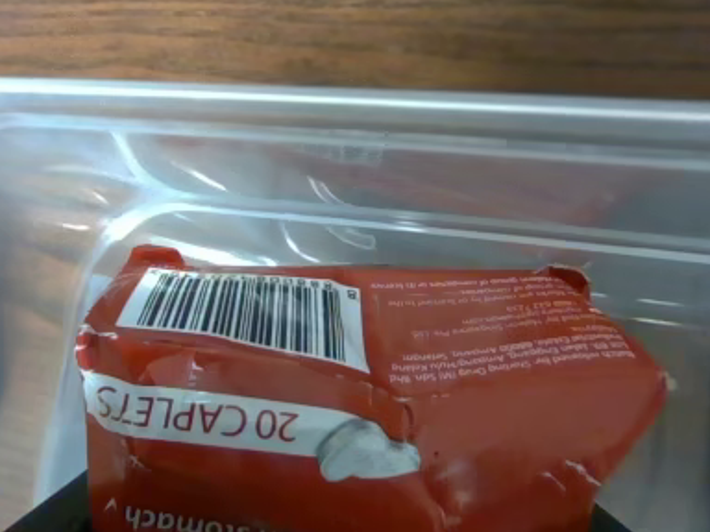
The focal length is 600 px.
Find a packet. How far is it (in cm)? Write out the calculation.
Position in the image: (363, 423)
Opposite edges: (87, 431), (642, 431)
Apparent size = 642 − 87 = 555 px
True size ≈ 6.3 cm
Distance from the camera = focal length × true size ÷ apparent size = 600 × 6.3 ÷ 555 = 6.8 cm
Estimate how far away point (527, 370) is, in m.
0.071
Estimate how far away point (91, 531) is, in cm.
7.3
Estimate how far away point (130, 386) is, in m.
0.067
